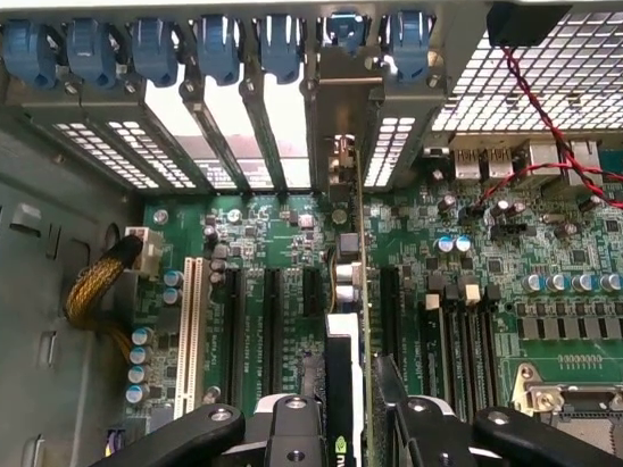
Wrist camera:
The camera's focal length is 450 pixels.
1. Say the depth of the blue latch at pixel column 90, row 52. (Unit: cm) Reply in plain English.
From the viewpoint of this photo, the blue latch at pixel column 90, row 52 is 14 centimetres away.
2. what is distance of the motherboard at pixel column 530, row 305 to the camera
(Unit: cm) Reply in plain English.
From the lens, the motherboard at pixel column 530, row 305 is about 23 centimetres away.
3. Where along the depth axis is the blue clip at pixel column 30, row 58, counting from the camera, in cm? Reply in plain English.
The z-distance from the camera to the blue clip at pixel column 30, row 58 is 14 centimetres.
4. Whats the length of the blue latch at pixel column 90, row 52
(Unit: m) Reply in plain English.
The longest measurement of the blue latch at pixel column 90, row 52 is around 0.02 metres.
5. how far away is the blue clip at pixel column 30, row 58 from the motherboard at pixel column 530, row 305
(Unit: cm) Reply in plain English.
The motherboard at pixel column 530, row 305 and the blue clip at pixel column 30, row 58 are 25 centimetres apart.
